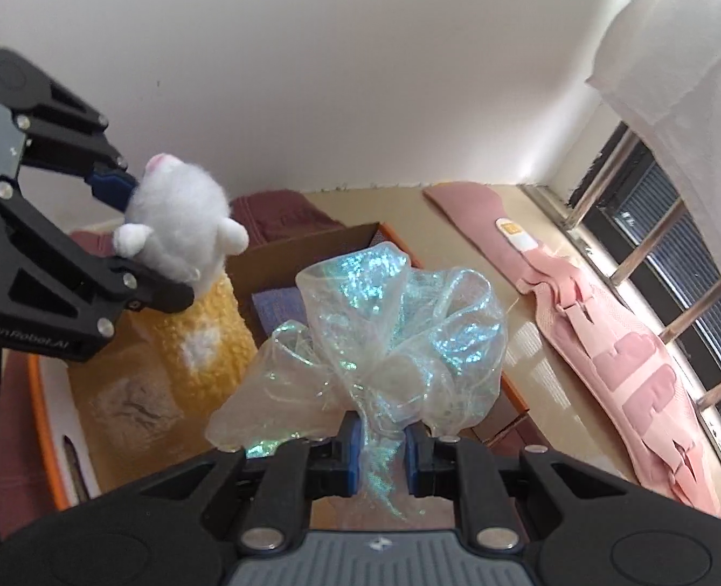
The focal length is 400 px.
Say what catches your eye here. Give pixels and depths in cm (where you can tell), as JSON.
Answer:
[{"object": "clear iridescent bow", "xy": [388, 346]}, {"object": "box", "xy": [59, 422], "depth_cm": 21.0}]

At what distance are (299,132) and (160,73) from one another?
183 millimetres

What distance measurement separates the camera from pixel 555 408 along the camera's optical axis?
0.394m

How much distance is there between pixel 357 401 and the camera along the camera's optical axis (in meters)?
0.131

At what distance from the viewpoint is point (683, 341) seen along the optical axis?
543 millimetres

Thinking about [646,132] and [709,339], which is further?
[709,339]

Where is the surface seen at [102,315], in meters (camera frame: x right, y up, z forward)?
(-0.088, -0.006, 0.116)

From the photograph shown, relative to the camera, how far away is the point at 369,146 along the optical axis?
20.01 inches

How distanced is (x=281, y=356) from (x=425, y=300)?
0.190 feet

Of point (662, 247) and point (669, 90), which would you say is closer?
point (669, 90)

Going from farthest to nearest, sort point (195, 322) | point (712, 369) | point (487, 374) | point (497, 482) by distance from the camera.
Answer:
point (712, 369) → point (195, 322) → point (487, 374) → point (497, 482)

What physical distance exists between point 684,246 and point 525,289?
1.185 ft

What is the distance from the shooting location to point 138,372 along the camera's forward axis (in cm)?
29.5

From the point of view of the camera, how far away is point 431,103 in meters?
0.486

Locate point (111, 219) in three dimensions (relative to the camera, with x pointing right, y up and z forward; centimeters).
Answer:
(-29.3, 9.1, 40.2)

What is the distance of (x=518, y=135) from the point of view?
607 millimetres

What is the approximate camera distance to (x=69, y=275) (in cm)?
11.3

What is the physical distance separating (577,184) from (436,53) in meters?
0.449
